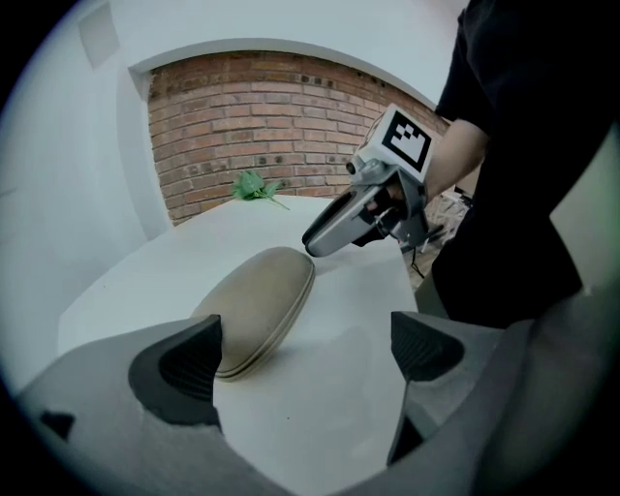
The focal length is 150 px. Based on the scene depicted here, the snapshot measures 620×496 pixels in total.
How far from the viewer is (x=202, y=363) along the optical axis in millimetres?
63

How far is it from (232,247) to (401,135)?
1.022 ft

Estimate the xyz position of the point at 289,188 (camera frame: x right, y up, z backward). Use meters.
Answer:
(-0.109, 0.298, -0.719)

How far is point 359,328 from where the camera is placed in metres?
0.138

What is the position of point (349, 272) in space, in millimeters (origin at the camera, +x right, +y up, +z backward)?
(58, -40, -210)

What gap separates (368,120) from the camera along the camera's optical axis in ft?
2.177

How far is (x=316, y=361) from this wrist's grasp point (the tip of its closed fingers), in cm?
5.2

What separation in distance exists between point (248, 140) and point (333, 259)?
65.4 centimetres

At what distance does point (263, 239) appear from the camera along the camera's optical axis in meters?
0.290

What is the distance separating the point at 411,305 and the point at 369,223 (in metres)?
0.120

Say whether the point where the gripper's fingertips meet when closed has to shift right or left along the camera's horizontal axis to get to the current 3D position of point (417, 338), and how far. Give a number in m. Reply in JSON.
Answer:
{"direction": "right", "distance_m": 0.061}

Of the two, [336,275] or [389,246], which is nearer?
[336,275]

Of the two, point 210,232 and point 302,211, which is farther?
point 302,211

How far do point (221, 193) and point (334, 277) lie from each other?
0.671m

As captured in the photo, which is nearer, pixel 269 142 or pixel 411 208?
pixel 411 208

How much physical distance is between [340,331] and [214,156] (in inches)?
29.91

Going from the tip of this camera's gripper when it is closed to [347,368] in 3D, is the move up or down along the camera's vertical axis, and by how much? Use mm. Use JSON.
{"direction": "down", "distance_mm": 56}

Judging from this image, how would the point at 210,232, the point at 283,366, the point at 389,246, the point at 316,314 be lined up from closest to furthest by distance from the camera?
the point at 283,366 → the point at 316,314 → the point at 389,246 → the point at 210,232

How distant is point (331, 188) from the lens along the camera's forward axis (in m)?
0.805

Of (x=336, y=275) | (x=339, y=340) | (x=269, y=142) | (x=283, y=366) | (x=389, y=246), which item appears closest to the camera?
(x=283, y=366)

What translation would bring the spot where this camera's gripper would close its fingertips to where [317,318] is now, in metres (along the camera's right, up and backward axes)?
(0.000, -0.026, -0.040)

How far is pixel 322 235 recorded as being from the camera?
153mm

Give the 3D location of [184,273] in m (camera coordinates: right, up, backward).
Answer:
(-0.212, -0.047, -0.200)

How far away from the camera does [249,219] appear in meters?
0.381

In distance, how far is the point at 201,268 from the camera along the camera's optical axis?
0.212 metres

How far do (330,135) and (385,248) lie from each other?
702mm

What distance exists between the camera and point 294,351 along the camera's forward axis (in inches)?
4.72
